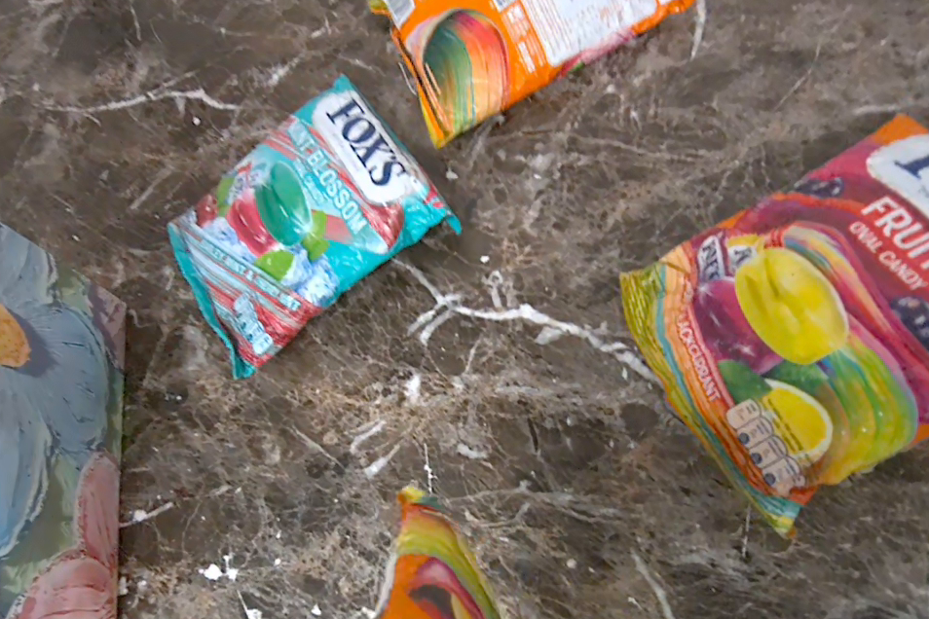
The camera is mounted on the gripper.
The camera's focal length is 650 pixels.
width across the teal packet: 6 in
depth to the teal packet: 14 in
